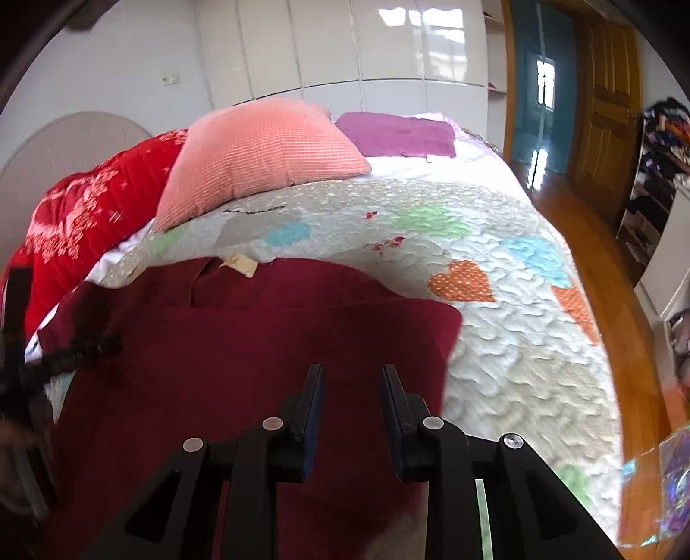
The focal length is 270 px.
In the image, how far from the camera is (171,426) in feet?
0.519

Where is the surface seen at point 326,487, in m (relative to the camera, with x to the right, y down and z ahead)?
(-0.011, 0.103, 0.125)

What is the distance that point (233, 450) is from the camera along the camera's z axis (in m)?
0.070

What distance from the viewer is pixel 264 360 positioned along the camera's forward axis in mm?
194

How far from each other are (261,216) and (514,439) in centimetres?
40.2

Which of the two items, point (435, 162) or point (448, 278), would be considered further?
point (435, 162)

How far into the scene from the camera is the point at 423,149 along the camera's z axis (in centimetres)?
51.1

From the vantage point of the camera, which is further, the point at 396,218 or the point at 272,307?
the point at 396,218

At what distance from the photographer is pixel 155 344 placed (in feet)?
0.715

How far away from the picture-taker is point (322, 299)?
0.224 metres

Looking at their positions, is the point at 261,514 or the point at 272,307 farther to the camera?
the point at 272,307

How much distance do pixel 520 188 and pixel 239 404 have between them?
1.982 ft

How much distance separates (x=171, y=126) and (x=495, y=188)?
83.31 inches

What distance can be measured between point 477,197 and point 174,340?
0.441m

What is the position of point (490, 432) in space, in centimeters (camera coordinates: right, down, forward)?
(9.3, 8.2, 14.0)

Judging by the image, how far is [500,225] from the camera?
292mm

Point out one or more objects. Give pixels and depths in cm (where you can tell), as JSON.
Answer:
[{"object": "red quilt roll", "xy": [78, 216]}, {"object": "pink pillow", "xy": [259, 151], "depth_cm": 38.7}, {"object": "purple cloth", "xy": [401, 134], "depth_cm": 56.9}, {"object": "patchwork quilt", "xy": [496, 345], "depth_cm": 18.2}]

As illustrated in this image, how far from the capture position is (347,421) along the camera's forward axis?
151mm
